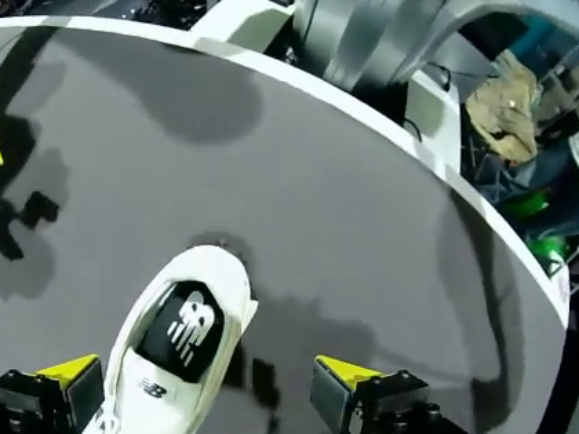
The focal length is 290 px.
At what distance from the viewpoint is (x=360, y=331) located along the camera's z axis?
296 mm

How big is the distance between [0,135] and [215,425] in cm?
47.1

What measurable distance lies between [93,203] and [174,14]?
4.628ft

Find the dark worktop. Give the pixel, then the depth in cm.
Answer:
(367,244), 32.6 cm

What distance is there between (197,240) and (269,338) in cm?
12.1

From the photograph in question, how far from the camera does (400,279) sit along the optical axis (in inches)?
12.86

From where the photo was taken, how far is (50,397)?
0.142 ft

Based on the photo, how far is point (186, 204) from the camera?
28.6 centimetres

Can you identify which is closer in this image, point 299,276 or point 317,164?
point 299,276

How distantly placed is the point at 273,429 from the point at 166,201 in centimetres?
26.4

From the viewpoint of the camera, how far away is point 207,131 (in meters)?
0.32

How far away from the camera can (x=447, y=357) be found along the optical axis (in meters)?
0.32

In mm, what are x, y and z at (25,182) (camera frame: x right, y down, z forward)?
(-307, -56, 242)

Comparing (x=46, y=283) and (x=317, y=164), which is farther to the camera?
(x=317, y=164)

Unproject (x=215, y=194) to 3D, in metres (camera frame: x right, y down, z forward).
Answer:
(-0.076, -0.024, 0.297)

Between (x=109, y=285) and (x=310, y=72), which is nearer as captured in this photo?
(x=109, y=285)

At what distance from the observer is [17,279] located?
0.689ft

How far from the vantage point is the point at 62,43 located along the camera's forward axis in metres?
0.32
